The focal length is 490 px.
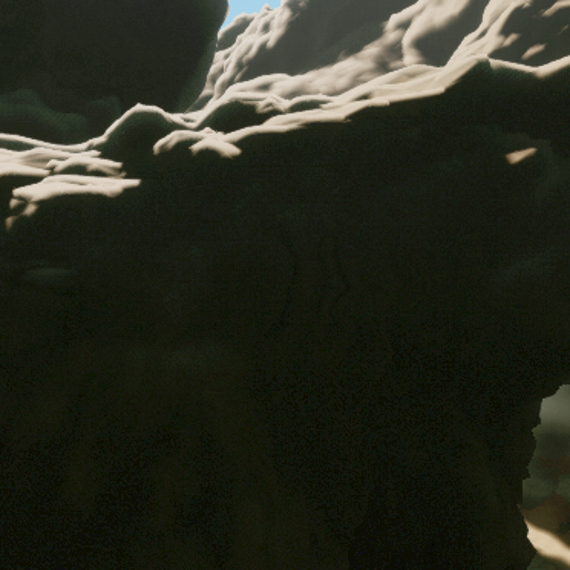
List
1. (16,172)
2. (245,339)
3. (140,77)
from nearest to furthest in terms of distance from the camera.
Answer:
1. (16,172)
2. (245,339)
3. (140,77)

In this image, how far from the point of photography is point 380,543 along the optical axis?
10286 mm

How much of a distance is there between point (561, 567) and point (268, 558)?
67.1 feet

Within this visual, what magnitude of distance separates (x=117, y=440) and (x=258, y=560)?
3.19 metres

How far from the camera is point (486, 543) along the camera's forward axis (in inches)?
411

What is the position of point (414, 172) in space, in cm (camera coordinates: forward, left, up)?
(1100, -280, 250)

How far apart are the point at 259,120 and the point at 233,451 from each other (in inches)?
315

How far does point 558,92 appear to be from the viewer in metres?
11.5

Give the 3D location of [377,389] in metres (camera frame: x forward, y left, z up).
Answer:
(11.26, -2.00, -2.31)

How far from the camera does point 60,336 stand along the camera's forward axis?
9735 millimetres

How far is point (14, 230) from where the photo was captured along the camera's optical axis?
8829 millimetres

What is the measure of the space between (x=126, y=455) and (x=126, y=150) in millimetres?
7679

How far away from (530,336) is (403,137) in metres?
5.21

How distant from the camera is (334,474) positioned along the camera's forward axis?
10.5 m

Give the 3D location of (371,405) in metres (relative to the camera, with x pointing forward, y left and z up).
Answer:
(11.26, -1.86, -2.64)

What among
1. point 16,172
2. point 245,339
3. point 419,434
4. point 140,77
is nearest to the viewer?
point 16,172

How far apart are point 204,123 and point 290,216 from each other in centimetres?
394

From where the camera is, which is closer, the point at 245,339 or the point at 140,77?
the point at 245,339

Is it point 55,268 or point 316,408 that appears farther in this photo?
point 316,408

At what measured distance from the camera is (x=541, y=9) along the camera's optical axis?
4989cm

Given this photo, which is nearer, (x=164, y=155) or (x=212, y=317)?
(x=164, y=155)

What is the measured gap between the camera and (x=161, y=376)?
10.0m

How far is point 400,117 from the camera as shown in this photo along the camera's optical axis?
37.3 ft
